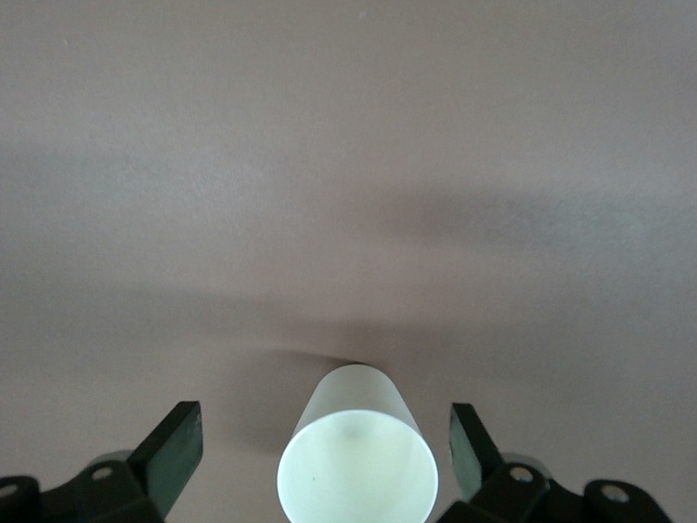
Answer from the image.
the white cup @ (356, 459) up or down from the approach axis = down
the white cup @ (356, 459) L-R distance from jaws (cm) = 1.3 to the right
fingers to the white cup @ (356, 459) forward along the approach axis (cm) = 9.9
